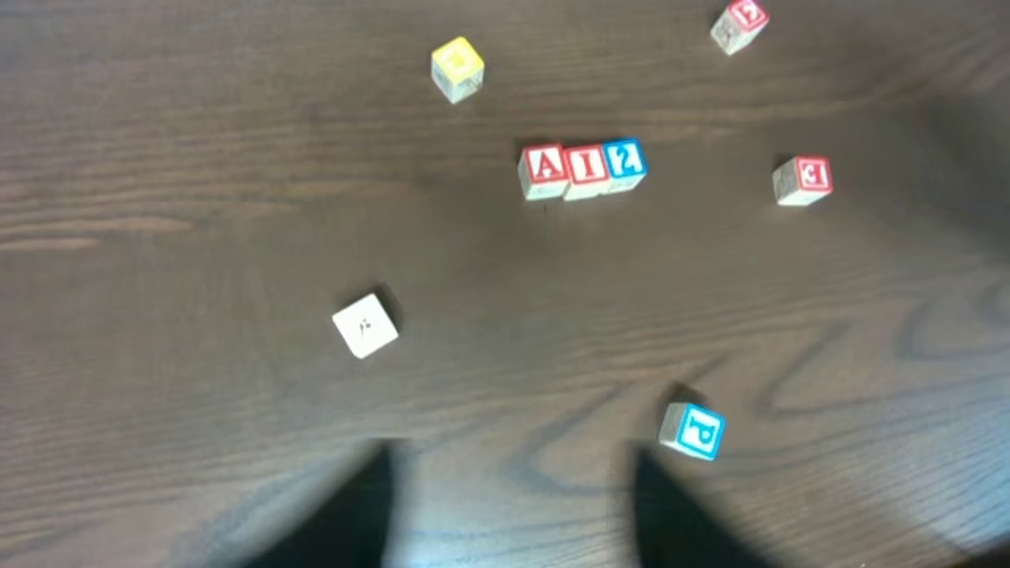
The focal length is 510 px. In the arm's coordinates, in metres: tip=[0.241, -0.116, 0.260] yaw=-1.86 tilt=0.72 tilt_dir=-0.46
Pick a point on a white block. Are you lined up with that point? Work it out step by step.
White block: pixel (363, 322)
Spot straight below the gripper: (447, 430)
Error right in the image: about -0.059 m
Error up in the image: about 0.067 m
Image right, in the arm's axes = (cos(yaw), sin(yaw)) = (cos(-1.86), sin(-1.86)) = (-0.285, -0.958)
Image up, in the arm's axes = (-sin(yaw), cos(yaw)) = (0.958, -0.285)
Move = error right * image right + error up * image up = -0.059 * (-0.285, -0.958) + 0.067 * (0.958, -0.285) = (0.081, 0.037) m
New position = tip + move = (0.241, -0.116) + (0.081, 0.037) = (0.322, -0.079) m
Length of the move = sqrt(0.081^2 + 0.037^2) = 0.089 m
Lined up (within 0.02 m)? 0.089 >= 0.02, so no
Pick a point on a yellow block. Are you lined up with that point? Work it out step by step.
Yellow block: pixel (458, 57)
Spot straight below the gripper: (447, 430)
Error right in the image: about -0.005 m, ignoring height (the point only appears right of the landing spot because of the viewpoint)
Error up in the image: about 0.272 m
Image right, in the arm's axes = (cos(yaw), sin(yaw)) = (cos(-1.86), sin(-1.86)) = (-0.285, -0.958)
Image up, in the arm's axes = (-sin(yaw), cos(yaw)) = (0.958, -0.285)
Move = error right * image right + error up * image up = -0.005 * (-0.285, -0.958) + 0.272 * (0.958, -0.285) = (0.262, -0.073) m
New position = tip + move = (0.241, -0.116) + (0.262, -0.073) = (0.503, -0.189) m
Length of the move = sqrt(0.262^2 + (-0.073)^2) = 0.272 m
Lined up (within 0.02 m)? 0.272 >= 0.02, so no
